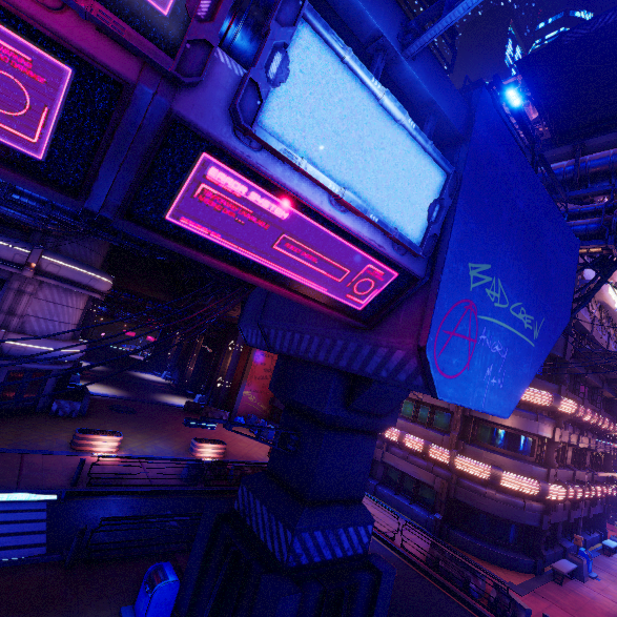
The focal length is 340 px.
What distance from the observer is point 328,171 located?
14.0ft

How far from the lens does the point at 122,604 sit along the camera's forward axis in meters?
9.16

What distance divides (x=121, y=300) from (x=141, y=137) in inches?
1288

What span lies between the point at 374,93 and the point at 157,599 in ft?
38.7

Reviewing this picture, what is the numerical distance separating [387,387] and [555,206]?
7006 mm

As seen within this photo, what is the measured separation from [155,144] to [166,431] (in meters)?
25.0

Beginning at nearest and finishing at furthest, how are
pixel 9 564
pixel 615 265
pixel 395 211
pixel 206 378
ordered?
1. pixel 395 211
2. pixel 9 564
3. pixel 615 265
4. pixel 206 378

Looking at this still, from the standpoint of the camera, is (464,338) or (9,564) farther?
(9,564)

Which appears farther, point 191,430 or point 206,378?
point 206,378

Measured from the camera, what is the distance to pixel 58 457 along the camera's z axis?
16212 mm

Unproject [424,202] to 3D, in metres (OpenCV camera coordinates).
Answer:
(1.88, -1.72, 5.37)

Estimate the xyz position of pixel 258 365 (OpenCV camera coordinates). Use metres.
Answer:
(-5.10, 5.74, 34.45)

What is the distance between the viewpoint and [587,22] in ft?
31.2

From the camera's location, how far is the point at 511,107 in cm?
808

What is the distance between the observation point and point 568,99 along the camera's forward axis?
11.9 metres

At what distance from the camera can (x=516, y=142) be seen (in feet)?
27.2

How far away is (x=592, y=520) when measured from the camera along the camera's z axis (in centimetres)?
2760

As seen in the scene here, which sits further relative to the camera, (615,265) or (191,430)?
(191,430)

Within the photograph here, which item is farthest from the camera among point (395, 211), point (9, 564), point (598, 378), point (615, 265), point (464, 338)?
point (598, 378)

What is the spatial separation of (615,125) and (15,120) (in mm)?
17460

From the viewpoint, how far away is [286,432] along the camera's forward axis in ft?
32.2

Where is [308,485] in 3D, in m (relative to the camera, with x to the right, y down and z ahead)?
(0.01, 4.42, 8.54)

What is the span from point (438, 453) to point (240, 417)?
19.1 metres
